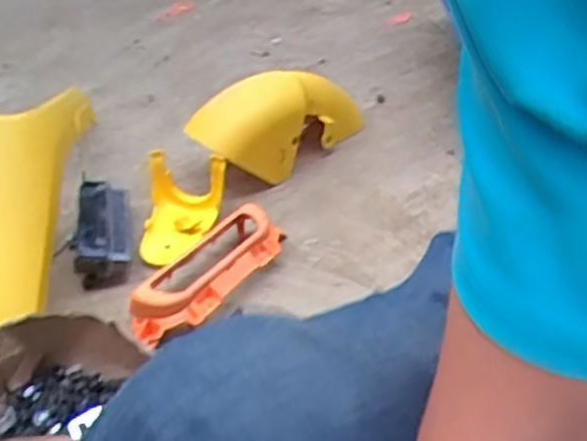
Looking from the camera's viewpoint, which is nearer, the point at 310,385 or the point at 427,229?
the point at 310,385

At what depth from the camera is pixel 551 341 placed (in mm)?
237

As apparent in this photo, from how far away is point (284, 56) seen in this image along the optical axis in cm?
158.6

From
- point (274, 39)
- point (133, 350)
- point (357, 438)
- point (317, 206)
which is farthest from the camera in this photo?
point (274, 39)

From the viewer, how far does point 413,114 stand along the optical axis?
129.9 centimetres

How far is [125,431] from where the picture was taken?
35.0cm

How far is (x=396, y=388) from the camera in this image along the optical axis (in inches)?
13.67

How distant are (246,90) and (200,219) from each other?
9.09 inches

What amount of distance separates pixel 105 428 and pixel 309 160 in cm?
84.7

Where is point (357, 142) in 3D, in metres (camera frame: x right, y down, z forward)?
(0.111, -0.136, 1.235)

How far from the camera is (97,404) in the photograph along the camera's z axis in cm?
78.7

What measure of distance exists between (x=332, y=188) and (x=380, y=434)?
0.801 metres

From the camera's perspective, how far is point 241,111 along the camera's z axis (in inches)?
45.69

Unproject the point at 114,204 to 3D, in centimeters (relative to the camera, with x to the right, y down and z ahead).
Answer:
(-26.7, -2.5, 106.8)

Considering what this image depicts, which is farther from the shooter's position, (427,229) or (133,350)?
(427,229)

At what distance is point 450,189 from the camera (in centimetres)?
110.2

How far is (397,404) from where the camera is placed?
0.344 meters

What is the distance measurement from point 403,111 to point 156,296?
0.650 metres

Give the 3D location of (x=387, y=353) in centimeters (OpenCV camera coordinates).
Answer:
(4.7, 6.7, 35.7)

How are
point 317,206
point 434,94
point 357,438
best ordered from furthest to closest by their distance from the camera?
point 434,94
point 317,206
point 357,438

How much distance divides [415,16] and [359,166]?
2.328 feet

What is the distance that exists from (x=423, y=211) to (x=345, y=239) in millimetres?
134

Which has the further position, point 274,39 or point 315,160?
point 274,39
